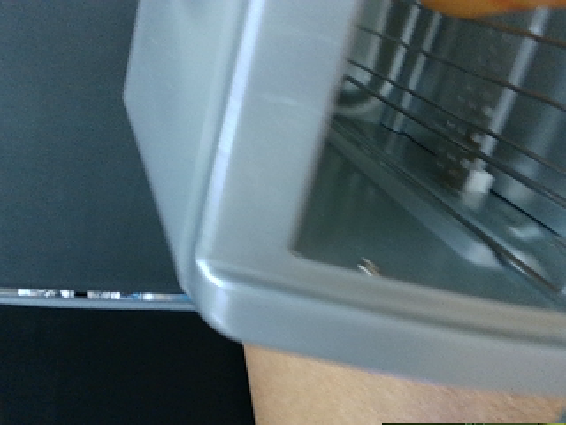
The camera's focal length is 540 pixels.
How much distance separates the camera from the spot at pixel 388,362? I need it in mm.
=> approx. 154 mm
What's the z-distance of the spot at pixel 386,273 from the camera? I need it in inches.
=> approx. 6.1 in
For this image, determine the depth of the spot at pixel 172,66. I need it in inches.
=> approx. 7.5 in
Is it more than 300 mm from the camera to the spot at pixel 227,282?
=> no
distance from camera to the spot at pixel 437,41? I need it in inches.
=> approx. 12.9 in
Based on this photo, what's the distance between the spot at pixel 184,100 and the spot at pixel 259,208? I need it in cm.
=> approx. 5.1 cm
